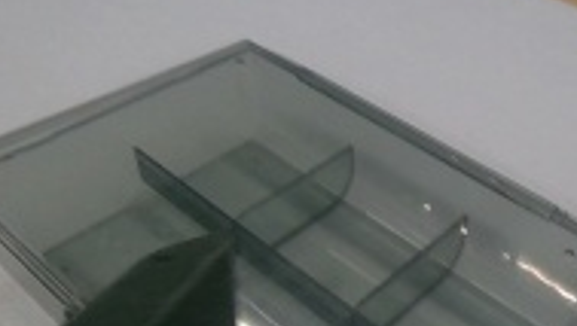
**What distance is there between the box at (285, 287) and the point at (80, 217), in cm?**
8.7 cm

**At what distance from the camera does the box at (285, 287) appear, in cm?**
24.6 cm

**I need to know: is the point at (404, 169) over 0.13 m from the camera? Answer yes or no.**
yes

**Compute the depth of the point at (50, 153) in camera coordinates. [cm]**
25.3 cm

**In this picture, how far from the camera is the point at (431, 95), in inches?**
13.4 in

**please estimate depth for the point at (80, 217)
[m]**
0.277 m

